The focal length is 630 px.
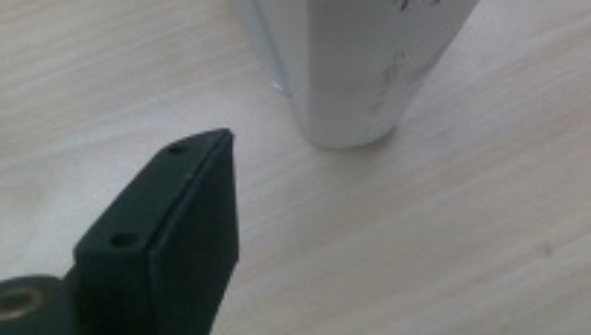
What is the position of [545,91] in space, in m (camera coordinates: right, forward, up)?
(0.104, 0.252, 0.031)

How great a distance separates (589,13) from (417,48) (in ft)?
0.530

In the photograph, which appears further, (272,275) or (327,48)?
(272,275)

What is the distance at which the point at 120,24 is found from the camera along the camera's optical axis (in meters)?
0.258

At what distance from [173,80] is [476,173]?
12.6 cm

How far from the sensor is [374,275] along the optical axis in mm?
242

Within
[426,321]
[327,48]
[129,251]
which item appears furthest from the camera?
[426,321]

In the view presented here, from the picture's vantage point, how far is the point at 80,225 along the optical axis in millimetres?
247

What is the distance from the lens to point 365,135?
22.5cm

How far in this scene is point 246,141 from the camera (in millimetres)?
250

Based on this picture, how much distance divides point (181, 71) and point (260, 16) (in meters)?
0.038

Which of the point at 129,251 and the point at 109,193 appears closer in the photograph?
the point at 129,251

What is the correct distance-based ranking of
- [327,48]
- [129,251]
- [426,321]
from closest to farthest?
[129,251]
[327,48]
[426,321]

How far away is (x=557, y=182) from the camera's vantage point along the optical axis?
24.6cm

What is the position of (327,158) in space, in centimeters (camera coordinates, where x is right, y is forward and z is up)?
(1.3, 24.9, 0.4)

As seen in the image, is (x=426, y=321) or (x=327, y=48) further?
(x=426, y=321)

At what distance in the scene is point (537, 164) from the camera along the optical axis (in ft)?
0.812

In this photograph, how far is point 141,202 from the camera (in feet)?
0.270

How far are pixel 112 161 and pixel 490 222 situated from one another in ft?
0.487

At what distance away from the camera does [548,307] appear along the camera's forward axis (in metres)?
0.240

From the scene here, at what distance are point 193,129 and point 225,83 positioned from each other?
0.022 metres

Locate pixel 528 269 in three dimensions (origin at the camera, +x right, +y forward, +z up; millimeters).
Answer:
(91, 242, -40)

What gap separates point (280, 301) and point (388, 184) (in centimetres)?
6.0
